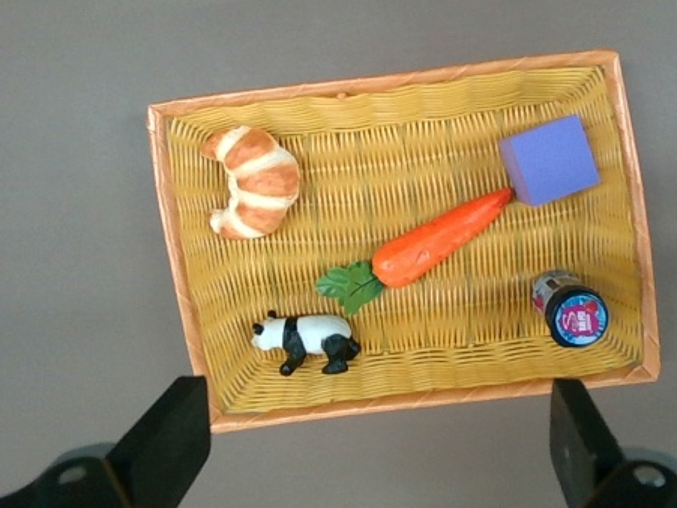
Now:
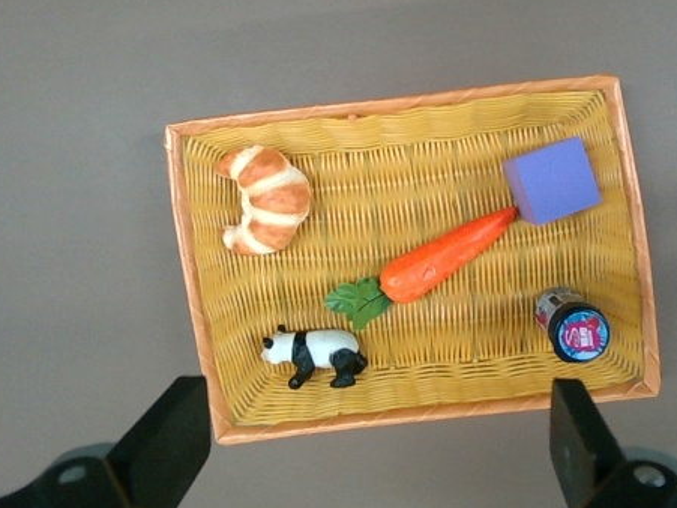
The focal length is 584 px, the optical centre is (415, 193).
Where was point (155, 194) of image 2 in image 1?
[140, 177]
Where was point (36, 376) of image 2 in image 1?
[22, 364]
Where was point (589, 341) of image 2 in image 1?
[587, 326]
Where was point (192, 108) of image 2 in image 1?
[177, 88]
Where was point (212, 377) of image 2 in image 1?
[200, 364]
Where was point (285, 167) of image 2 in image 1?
[273, 148]
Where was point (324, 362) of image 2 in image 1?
[316, 348]
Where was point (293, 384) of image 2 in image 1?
[284, 370]
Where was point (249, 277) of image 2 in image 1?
[238, 261]
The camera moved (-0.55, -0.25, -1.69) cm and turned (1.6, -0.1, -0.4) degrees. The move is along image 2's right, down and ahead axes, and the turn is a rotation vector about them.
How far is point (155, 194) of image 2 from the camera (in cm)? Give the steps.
Match in image 1: (140, 177)
Lens distortion: small
Corrected for the turn = (140, 177) rotated by (-1.6, 0.1, 0.4) degrees = (141, 191)
Parallax in x = 141 - 155 = -14 px
Pixels from centre = 141 - 415 = -274 px
Depth = (focal length * move right - pixels from centre * move ahead) / parallax = (584 * (-0.55) - (-274) * (-1.69)) / (-14) = (-321.2 - 463.06) / (-14) = -784.26 / (-14) = 56.0 cm
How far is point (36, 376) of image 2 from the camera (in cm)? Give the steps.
Match in image 1: (22, 364)
Lens distortion: small
Corrected for the turn = (22, 364) rotated by (-1.6, 0.1, 0.4) degrees = (19, 379)
Parallax in x = 19 - 36 = -17 px
Pixels from centre = 19 - 415 = -396 px
Depth = (focal length * move right - pixels from centre * move ahead) / parallax = (584 * (-0.55) - (-396) * (-1.69)) / (-17) = (-321.2 - 669.24) / (-17) = -990.44 / (-17) = 58.3 cm
